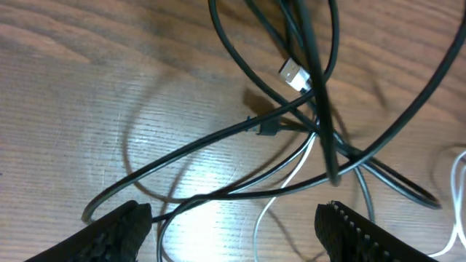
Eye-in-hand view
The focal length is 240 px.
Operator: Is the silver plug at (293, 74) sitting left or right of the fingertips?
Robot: right
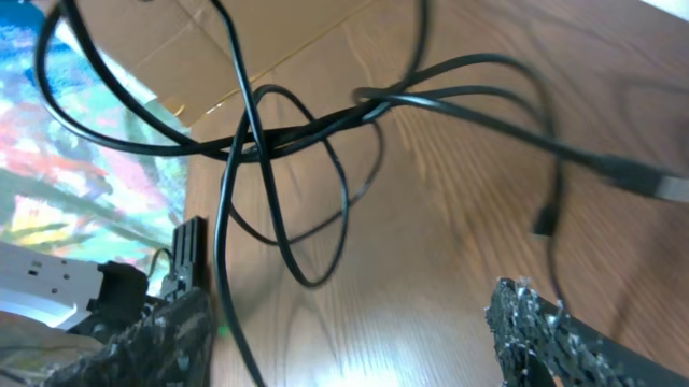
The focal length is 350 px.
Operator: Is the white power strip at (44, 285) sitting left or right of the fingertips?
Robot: left
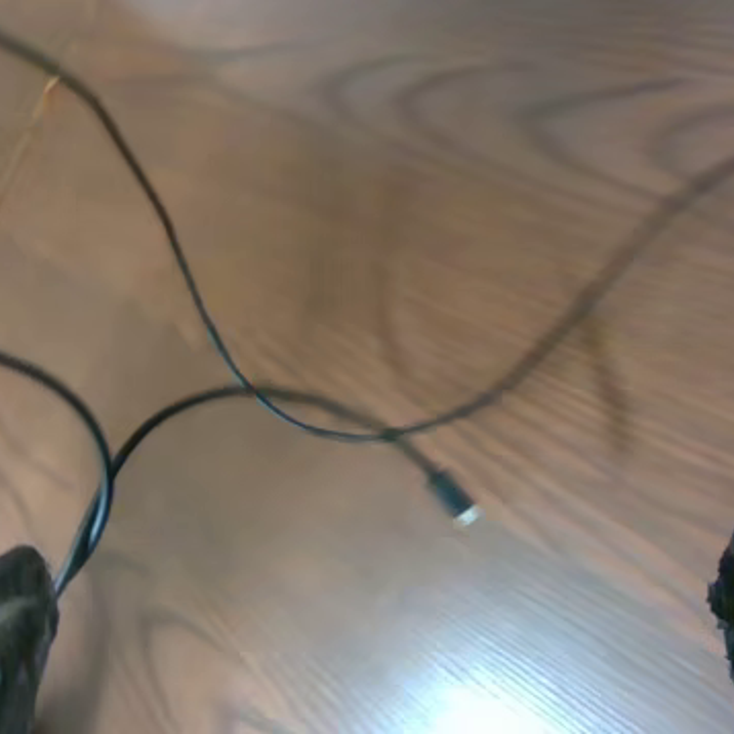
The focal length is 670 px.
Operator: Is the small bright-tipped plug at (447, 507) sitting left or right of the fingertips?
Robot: right
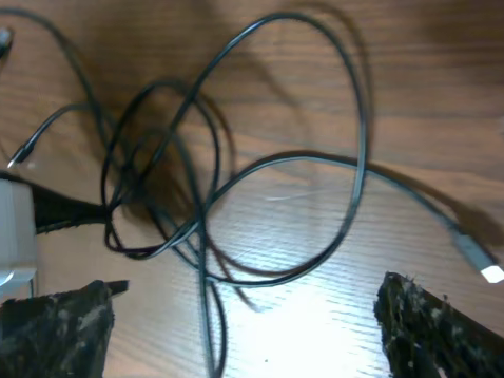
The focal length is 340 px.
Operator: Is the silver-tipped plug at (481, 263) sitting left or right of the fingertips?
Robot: right
